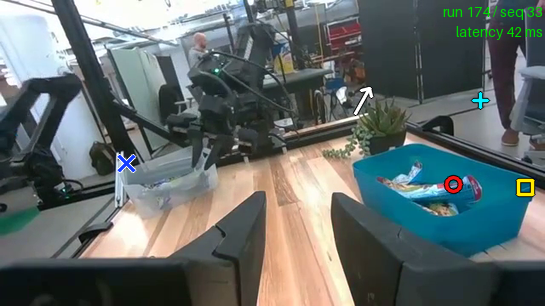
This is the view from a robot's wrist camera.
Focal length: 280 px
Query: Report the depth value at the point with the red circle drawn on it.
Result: I'd estimate 35.5 cm.
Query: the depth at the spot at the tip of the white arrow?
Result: I'd estimate 426.4 cm.
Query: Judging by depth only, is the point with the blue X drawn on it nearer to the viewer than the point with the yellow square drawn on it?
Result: No
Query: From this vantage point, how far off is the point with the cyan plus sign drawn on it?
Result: I'd say 315.3 cm.
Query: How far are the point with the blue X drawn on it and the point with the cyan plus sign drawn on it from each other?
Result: 374.1 cm or so.
